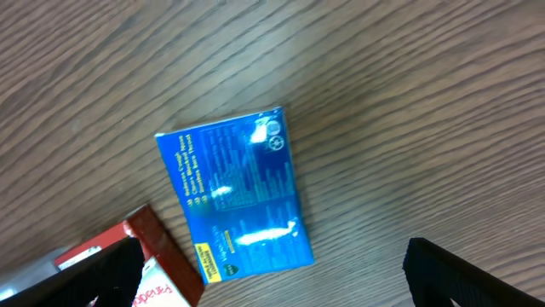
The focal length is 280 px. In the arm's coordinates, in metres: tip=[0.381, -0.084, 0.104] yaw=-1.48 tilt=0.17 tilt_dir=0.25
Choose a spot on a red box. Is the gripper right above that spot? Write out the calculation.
Red box: pixel (171, 286)
Going straight down, the gripper lands at: (274, 174)
Error right in the image ≈ -0.074 m
Error up in the image ≈ -0.090 m
Image right, in the arm's axes = (cos(yaw), sin(yaw)) = (cos(-1.48), sin(-1.48)) = (0.091, -0.996)
Image up, in the arm's axes = (-sin(yaw), cos(yaw)) = (0.996, 0.091)
Move = error right × image right + error up × image up = -0.074 × (0.091, -0.996) + (-0.090) × (0.996, 0.091) = (-0.096, 0.066) m
Target = tip + move = (0.381, -0.084) + (-0.096, 0.066) = (0.285, -0.018) m
Distance to move = √((-0.096)² + 0.066²) = 0.116 m
Lined up (within 0.02 m)? 0.116 ≥ 0.02, so no
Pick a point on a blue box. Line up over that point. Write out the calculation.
Blue box: pixel (226, 156)
Going straight down, the gripper lands at: (274, 174)
Error right in the image ≈ -0.030 m
Error up in the image ≈ 0.011 m
Image right, in the arm's axes = (cos(yaw), sin(yaw)) = (cos(-1.48), sin(-1.48)) = (0.091, -0.996)
Image up, in the arm's axes = (-sin(yaw), cos(yaw)) = (0.996, 0.091)
Move = error right × image right + error up × image up = -0.030 × (0.091, -0.996) + 0.011 × (0.996, 0.091) = (0.008, 0.031) m
Target = tip + move = (0.381, -0.084) + (0.008, 0.031) = (0.389, -0.053) m
Distance to move = √(0.008² + 0.031²) = 0.032 m
Lined up before the move (within 0.02 m)? 0.032 ≥ 0.02, so no
